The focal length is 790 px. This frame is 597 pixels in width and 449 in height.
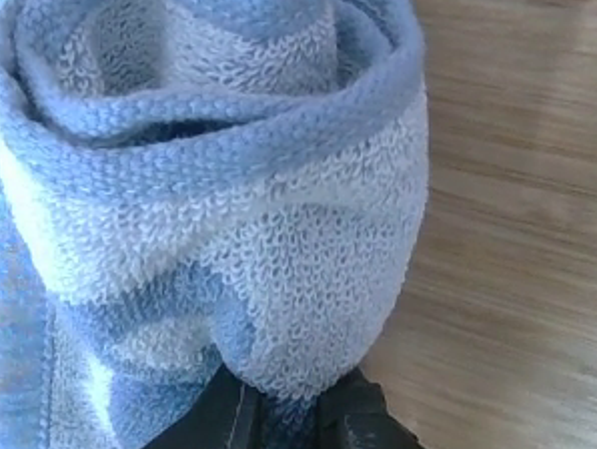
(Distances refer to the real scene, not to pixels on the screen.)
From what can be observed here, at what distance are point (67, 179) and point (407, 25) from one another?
0.049 m

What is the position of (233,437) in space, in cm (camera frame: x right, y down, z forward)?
(-0.8, 2.7, 9.7)

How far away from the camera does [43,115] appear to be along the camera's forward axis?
102mm

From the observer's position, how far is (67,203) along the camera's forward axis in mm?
100

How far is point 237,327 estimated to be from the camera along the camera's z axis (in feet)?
0.369

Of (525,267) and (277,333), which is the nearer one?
(277,333)

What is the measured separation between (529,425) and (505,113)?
0.065 meters

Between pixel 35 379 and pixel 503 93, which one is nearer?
pixel 503 93

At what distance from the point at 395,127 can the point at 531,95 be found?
0.027m

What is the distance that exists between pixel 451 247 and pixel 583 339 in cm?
2.7

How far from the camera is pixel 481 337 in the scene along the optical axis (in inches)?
5.68

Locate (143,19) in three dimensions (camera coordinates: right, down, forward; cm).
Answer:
(-2.1, -2.8, 11.0)

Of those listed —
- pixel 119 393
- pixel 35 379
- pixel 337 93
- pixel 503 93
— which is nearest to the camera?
pixel 337 93

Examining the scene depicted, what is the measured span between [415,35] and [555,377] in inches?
2.77

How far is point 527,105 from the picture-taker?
0.117 metres

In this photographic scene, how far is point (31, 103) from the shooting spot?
104 mm

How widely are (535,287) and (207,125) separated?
6.5 centimetres

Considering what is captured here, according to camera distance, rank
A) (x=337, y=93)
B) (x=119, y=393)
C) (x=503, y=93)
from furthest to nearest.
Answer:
(x=119, y=393)
(x=503, y=93)
(x=337, y=93)

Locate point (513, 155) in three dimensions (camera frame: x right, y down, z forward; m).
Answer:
(0.034, -0.011, 0.123)

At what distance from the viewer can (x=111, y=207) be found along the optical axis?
10.0 cm

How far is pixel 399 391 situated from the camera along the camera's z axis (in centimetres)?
16.4

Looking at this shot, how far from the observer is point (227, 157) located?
0.316ft

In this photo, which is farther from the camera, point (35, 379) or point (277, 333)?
point (35, 379)
